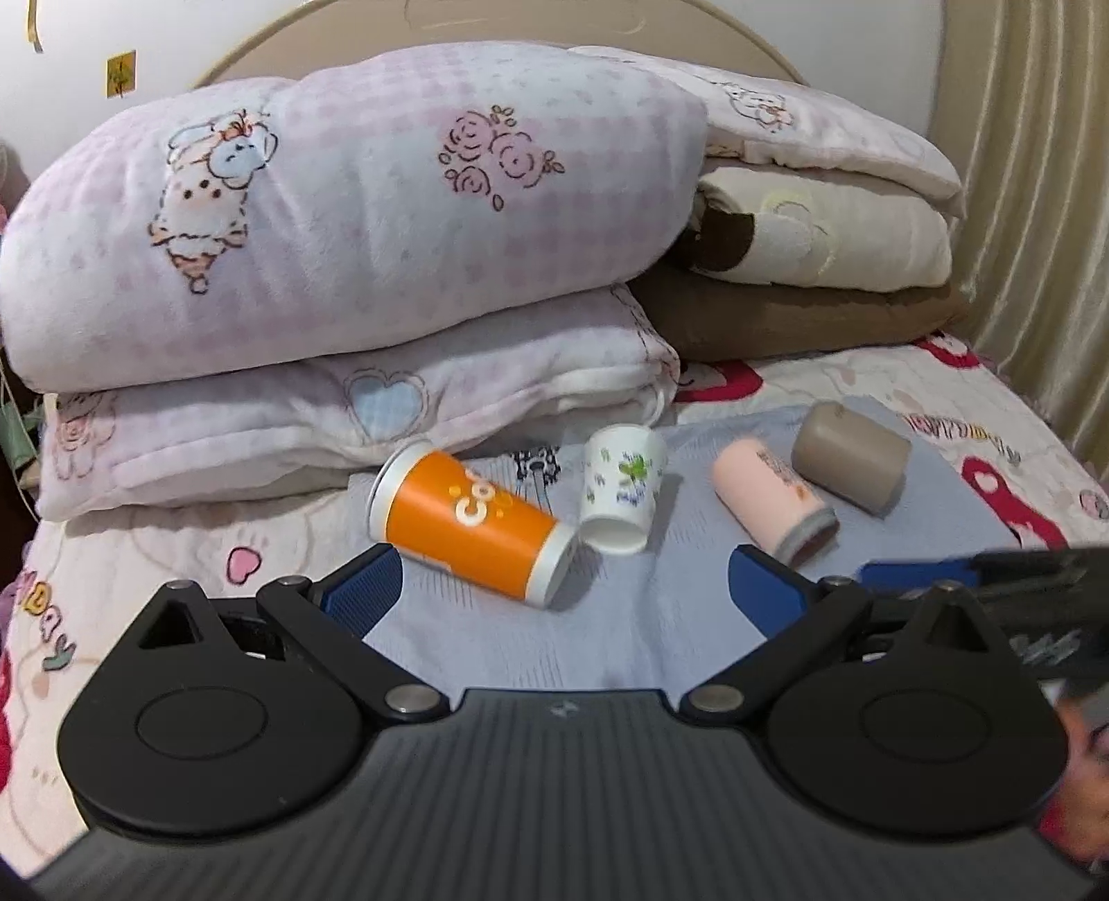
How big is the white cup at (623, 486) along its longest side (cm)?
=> 10.3 cm.
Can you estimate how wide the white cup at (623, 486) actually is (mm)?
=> 56 mm.
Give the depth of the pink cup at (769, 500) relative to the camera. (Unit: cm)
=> 37.6 cm.
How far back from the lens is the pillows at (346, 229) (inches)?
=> 12.3 in.
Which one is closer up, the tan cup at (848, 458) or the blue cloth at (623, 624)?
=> The blue cloth.
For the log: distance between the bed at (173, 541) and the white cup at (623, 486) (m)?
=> 0.400 m.
